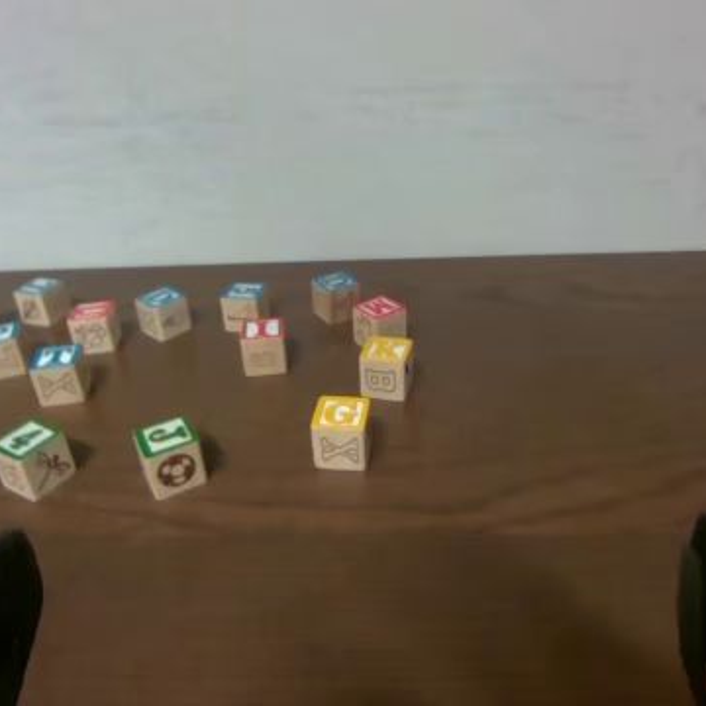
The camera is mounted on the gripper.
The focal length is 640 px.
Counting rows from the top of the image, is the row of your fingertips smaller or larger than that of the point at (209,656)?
The row number is smaller for the fingertips.

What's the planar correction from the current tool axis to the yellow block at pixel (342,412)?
It's 0.006 meters to the left and 0.109 meters down.

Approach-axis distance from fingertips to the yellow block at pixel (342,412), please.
Still 0.239 meters.

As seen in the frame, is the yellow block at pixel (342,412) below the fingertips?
No.

